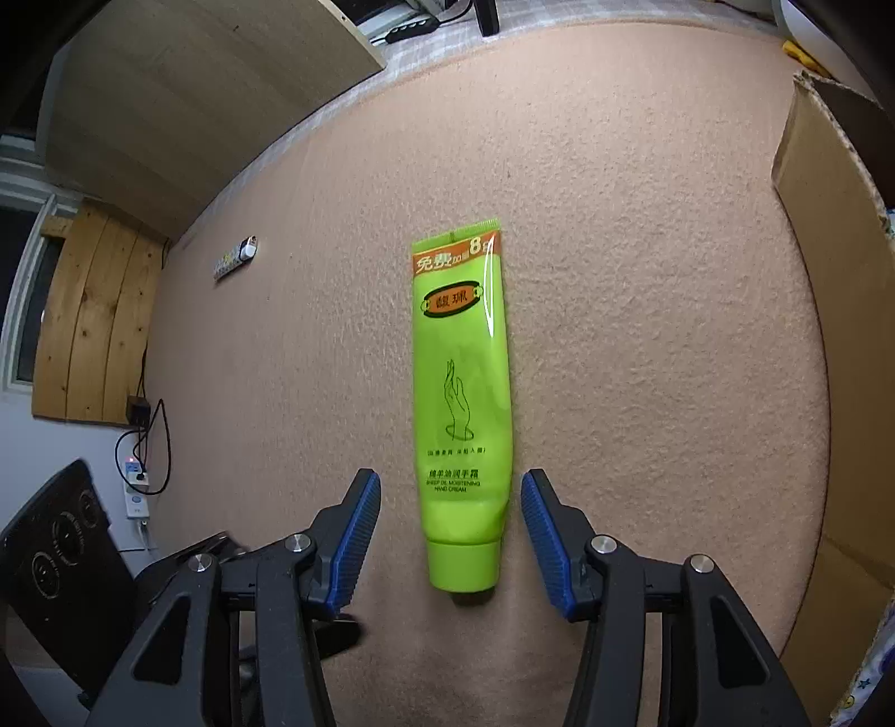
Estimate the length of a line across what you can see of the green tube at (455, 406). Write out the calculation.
Physical size ≈ 3.9 cm
Edge pixels: (414, 408), (510, 404)
Size in pixels = √((510 - 414)² + (408 - 404)²) = 96 px
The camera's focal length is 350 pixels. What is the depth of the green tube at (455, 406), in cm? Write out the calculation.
Depth = focal length · physical size / size in pixels = 350 · 3.9 / 96 = 14.2 cm
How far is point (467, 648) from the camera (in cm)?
13.0
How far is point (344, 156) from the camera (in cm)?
21.4
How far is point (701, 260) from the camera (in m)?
0.101
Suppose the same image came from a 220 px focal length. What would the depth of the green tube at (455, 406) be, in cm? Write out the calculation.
Depth = focal length · physical size / size in pixels = 220 · 3.9 / 96 = 8.9 cm
